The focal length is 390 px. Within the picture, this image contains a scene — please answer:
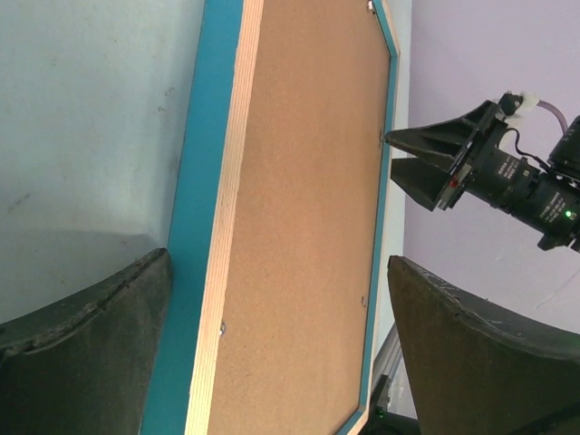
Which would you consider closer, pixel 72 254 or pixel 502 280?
pixel 72 254

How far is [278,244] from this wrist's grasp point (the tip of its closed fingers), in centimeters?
7.9

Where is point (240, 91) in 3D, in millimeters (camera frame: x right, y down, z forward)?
(-20, -52, 160)

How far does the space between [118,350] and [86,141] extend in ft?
0.208

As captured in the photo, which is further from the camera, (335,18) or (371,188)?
(371,188)

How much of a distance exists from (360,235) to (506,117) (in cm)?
19.9

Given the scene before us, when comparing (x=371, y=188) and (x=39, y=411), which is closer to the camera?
(x=39, y=411)

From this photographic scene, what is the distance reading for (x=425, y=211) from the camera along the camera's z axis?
2.404 feet

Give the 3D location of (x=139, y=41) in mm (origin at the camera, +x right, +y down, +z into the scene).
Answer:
(-53, -61, 134)

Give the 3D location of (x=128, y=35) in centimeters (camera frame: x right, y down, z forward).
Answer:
(-5.4, -6.1, 13.0)

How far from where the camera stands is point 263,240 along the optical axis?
0.210 meters

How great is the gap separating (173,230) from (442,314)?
0.101m

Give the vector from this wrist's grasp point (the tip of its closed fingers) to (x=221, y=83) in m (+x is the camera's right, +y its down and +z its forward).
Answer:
(-0.025, -0.072, 0.007)

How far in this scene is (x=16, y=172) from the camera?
100 millimetres

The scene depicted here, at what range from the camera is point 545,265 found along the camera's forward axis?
0.669 meters

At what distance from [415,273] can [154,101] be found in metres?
0.109

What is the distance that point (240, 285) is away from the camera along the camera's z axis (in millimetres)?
189

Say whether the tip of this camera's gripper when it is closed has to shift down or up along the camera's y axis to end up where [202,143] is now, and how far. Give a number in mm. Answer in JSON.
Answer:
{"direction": "up", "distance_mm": 48}

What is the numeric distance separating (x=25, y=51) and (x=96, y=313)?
0.233 feet

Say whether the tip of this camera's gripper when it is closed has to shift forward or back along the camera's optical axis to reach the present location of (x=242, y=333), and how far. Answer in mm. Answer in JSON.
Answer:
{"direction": "forward", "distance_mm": 41}

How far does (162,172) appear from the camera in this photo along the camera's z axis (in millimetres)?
149

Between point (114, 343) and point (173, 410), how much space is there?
53mm

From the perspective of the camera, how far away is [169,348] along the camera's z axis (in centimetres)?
14.0

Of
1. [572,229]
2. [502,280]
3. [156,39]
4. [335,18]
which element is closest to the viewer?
[156,39]

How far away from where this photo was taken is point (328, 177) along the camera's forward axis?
1.008 ft

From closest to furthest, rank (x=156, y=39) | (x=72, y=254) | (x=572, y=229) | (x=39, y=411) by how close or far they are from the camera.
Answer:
(x=39, y=411) < (x=72, y=254) < (x=156, y=39) < (x=572, y=229)

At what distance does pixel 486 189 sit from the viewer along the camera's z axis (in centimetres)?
40.4
